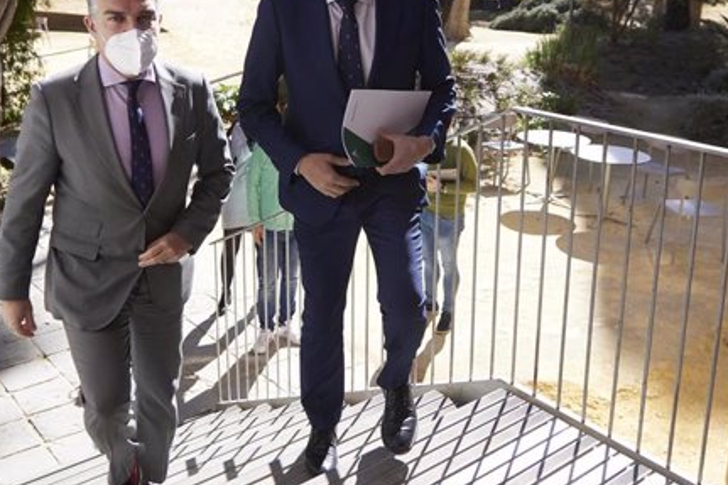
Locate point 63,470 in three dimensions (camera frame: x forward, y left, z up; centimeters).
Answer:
(446, 141, -107)

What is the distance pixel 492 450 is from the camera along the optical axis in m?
3.50

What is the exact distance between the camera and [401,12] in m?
3.05

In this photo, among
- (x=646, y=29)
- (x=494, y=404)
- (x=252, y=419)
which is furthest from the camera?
(x=646, y=29)

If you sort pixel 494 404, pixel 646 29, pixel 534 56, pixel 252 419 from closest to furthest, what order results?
pixel 494 404
pixel 252 419
pixel 534 56
pixel 646 29

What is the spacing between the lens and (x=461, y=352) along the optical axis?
7.21 m

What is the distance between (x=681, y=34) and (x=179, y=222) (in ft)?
75.5

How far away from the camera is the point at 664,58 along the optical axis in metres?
21.6

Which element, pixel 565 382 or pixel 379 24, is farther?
pixel 565 382

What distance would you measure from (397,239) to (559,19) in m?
26.4

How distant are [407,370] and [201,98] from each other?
1205 mm

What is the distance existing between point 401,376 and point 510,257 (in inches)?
243

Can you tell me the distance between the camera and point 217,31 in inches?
979

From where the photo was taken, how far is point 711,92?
19.7 meters

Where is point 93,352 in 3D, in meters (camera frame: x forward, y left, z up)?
(3.02, 0.86, -0.35)

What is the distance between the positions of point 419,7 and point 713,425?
17.0 ft

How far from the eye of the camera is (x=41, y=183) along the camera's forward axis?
290 centimetres

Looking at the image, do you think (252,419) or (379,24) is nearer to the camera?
(379,24)

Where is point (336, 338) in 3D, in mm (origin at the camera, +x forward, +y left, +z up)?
(3293, 94, -337)

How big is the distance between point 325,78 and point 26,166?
3.19 ft

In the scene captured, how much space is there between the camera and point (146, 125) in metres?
2.96

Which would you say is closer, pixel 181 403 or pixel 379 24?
pixel 379 24

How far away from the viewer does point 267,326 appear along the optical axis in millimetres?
6407
